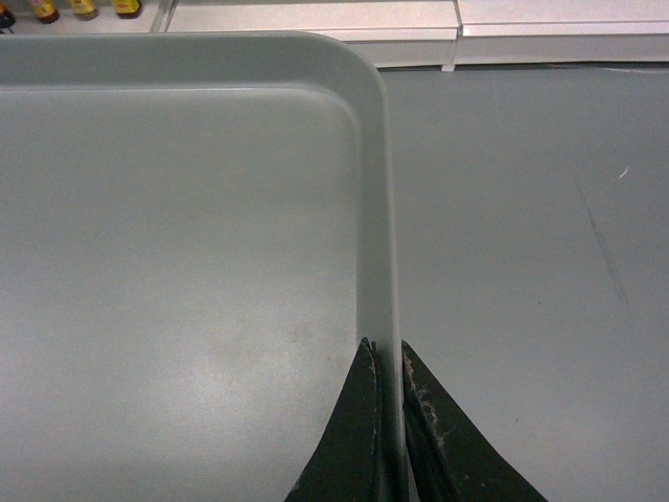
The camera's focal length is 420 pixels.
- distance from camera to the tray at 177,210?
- 128 mm
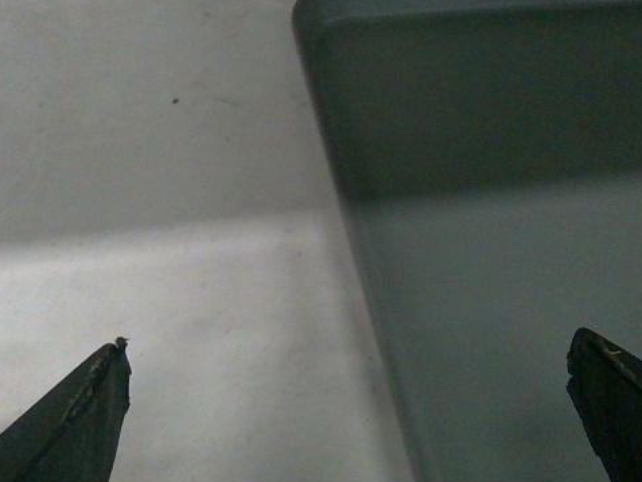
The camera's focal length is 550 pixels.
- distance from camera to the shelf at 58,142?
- 195 mm
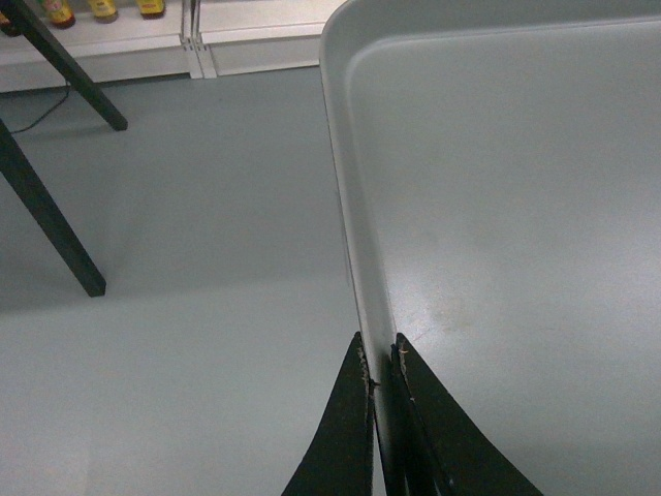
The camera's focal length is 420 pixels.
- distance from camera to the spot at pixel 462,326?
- 106 mm
